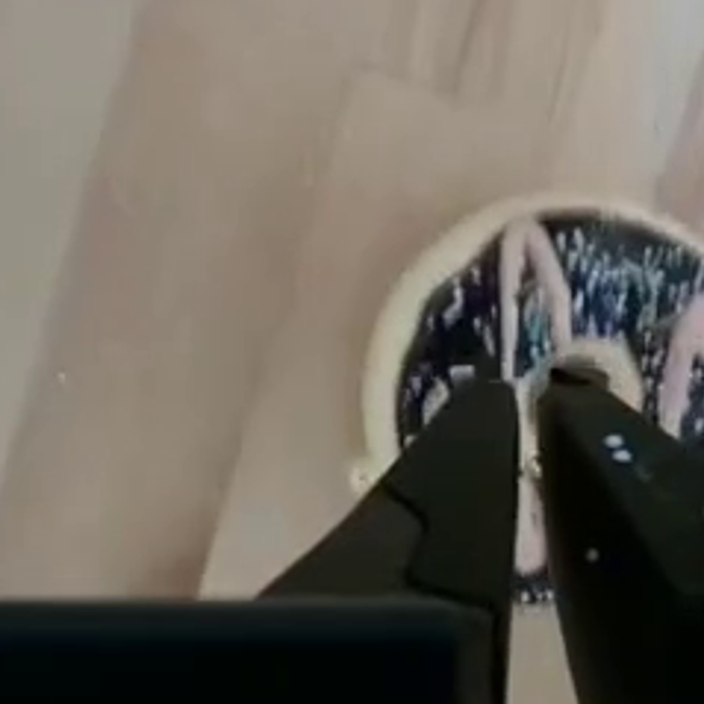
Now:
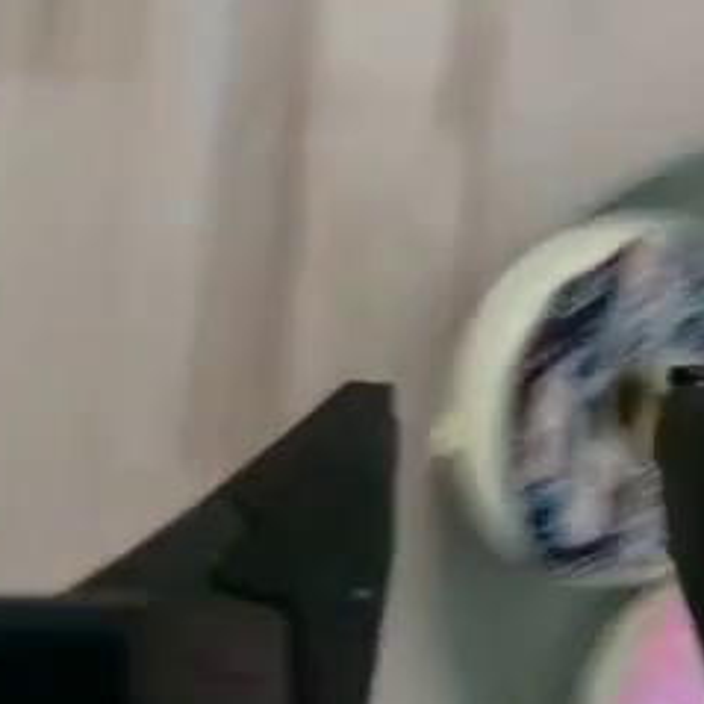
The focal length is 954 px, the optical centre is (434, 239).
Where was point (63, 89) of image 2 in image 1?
[470, 121]
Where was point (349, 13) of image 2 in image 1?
out of view
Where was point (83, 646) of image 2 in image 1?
on the gripper
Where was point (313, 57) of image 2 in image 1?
out of view
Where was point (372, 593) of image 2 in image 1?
on the gripper
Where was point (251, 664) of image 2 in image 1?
on the gripper
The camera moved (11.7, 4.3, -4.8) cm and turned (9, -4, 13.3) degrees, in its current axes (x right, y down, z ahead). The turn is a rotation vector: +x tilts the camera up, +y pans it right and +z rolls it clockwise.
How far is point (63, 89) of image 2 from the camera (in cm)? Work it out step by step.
Match in image 1: (470, 121)
Lens distortion: small
Without the rotation = (470, 121) rotated by (-9, 4, -13.3) degrees = (525, 257)
Shift in x = 525 - 63 = 462 px
Pixels from centre = 525 - 434 = 91 px
Depth = (focal length · move right - pixels from centre · move ahead) / shift = (954 · 11.7 - 91 · (-4.8)) / 462 = (11161.8 - (-436.8)) / 462 = 11598.6 / 462 = 25.1 cm
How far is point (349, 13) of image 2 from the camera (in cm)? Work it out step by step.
Match in image 1: out of view, so can't triangulate
Estimated depth ≈ 25.2 cm
